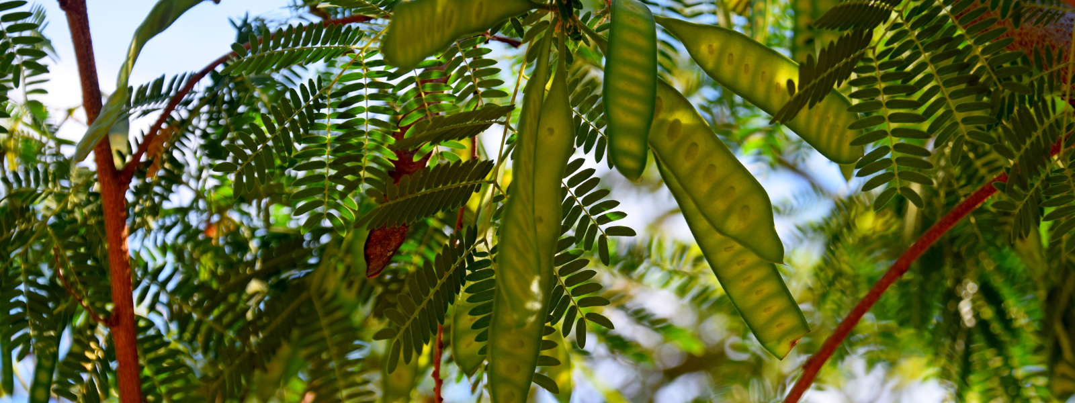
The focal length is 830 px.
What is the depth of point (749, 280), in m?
0.305
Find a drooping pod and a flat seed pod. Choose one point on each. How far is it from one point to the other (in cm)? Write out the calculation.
Drooping pod: at (719, 214), depth ≈ 28.7 cm
Flat seed pod: at (768, 85), depth ≈ 31.4 cm
Difference in the image plane ≈ 5.4 cm
Depth difference = 31.4 - 28.7 = 2.7 cm
Total distance = √(difference in the image plane² + depth difference²) = √(5.4² + 2.7²) = 6.0 cm
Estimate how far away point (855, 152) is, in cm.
32.4
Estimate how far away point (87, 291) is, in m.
0.431
